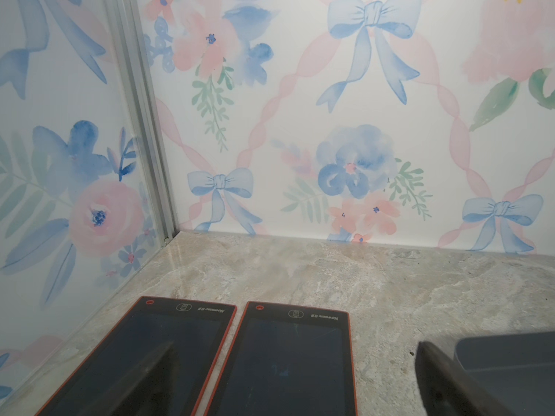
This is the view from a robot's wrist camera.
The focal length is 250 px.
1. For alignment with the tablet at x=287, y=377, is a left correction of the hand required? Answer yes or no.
yes
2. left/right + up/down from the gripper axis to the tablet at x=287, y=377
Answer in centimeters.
1.2cm left / 17.8cm down
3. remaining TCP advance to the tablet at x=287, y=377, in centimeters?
9.9cm
